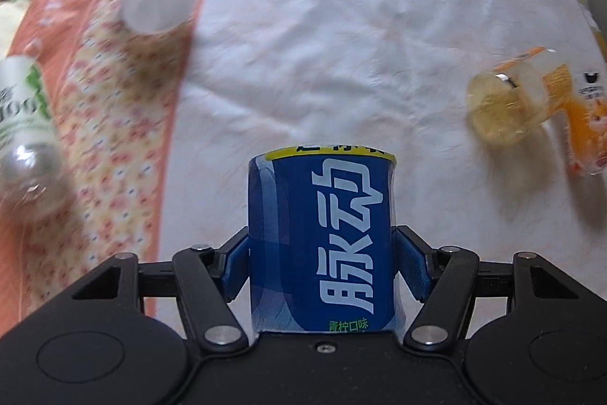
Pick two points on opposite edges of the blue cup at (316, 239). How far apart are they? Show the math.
True size ≈ 4.9 cm
Opposite edges: (250, 242), (391, 236)
Apparent size = √((391 - 250)² + (242 - 236)²) = 141 px
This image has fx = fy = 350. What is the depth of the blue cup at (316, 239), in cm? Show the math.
Depth = focal length × true size / apparent size = 350 × 4.9 / 141 = 12.2 cm
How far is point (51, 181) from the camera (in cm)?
17.9
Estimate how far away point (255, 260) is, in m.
0.117
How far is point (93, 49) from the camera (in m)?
0.238
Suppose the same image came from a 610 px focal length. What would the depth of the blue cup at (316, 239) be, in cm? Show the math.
Depth = focal length × true size / apparent size = 610 × 4.9 / 141 = 21.2 cm
